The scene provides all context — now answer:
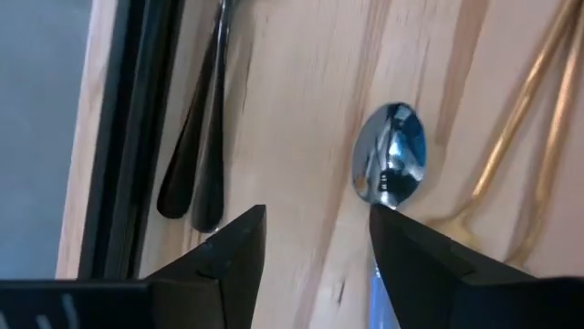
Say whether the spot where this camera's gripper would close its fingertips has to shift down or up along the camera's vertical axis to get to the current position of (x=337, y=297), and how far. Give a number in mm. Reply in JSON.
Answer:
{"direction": "down", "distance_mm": 47}

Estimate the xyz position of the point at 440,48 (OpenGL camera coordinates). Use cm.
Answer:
(6.5, 5.3, -13.1)

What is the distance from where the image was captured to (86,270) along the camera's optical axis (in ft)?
0.453

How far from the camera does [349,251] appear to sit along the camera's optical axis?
14.5 cm

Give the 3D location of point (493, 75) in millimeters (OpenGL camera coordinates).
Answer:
(90, 41, -131)

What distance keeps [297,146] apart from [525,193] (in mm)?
109

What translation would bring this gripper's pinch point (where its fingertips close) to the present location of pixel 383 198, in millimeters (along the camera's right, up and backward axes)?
(30, 5, -21)

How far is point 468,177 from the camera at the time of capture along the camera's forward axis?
13.8 cm

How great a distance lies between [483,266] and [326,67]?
10.1 centimetres

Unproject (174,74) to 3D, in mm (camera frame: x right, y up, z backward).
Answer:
(-55, 43, -136)

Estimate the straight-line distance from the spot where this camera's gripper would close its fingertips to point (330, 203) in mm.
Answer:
34

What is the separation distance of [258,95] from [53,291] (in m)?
0.113

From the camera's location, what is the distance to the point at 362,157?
134 millimetres

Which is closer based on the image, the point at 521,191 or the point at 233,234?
the point at 233,234

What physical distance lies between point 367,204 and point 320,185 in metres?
0.024

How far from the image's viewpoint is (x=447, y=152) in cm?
13.7

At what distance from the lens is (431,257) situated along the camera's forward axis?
0.067 m

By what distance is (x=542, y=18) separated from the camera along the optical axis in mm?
127

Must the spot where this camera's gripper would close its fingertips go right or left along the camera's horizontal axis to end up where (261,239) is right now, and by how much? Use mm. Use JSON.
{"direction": "left", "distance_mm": 20}

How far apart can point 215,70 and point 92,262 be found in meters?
0.108

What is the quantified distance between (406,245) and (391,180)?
0.178 ft

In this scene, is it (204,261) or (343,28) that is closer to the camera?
(204,261)

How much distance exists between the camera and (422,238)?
0.250ft

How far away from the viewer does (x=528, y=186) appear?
137mm
